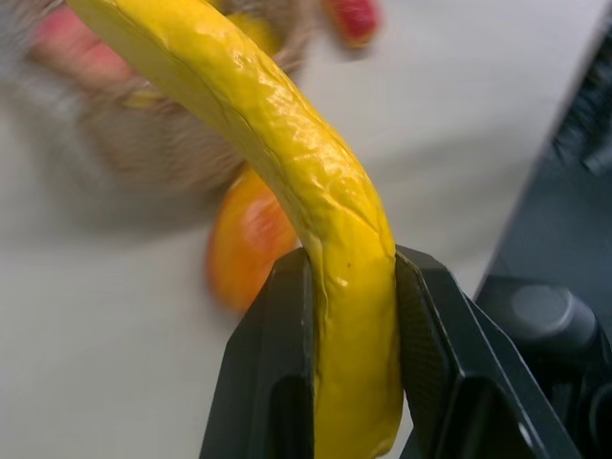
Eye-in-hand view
Locate a banana and estimate the distance from the camera (m). It may not be in the frame, in which case answer "N/A".

(325, 209), 0.081 metres

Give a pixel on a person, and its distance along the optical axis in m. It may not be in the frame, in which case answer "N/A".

N/A

